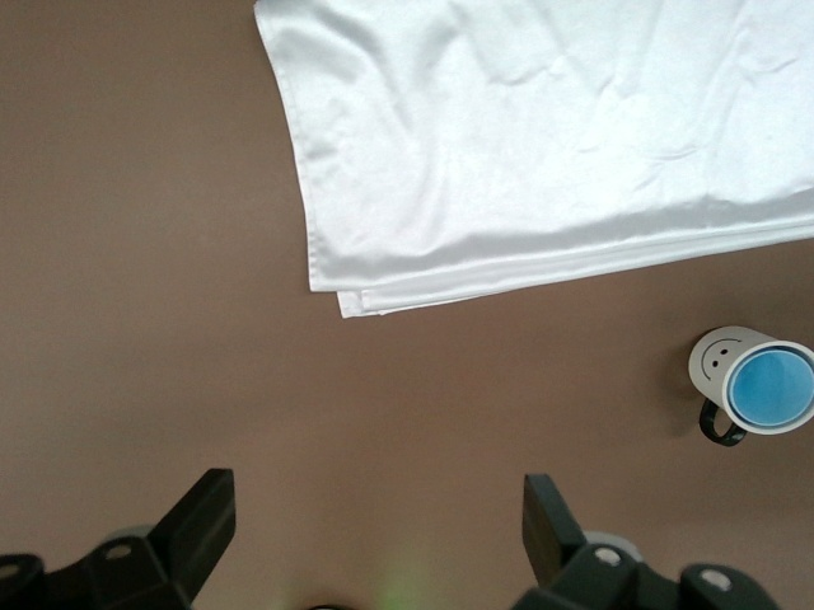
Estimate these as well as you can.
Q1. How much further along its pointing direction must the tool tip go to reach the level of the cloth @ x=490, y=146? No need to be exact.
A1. Approximately 15 inches.

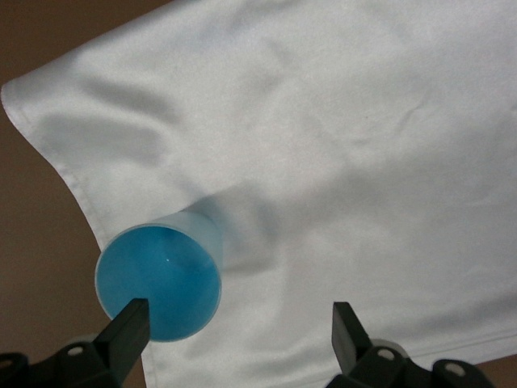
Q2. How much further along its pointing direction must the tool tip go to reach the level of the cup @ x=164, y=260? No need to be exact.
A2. Approximately 4 inches.

